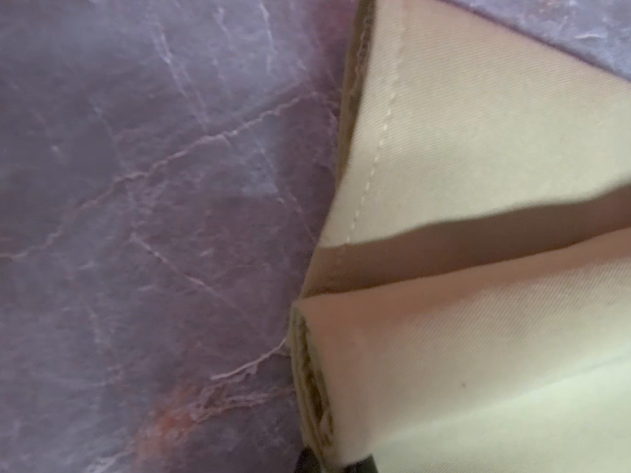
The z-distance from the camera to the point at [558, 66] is 10.5 centimeters.
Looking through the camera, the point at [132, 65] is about 8.7 centimeters away.
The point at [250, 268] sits 9.3 centimeters from the camera.
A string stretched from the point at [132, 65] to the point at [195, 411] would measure 7.8 centimeters.
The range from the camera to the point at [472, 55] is 9.7 centimeters.
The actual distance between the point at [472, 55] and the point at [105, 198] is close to 9.7 centimeters.
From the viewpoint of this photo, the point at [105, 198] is 8.6 centimeters away.
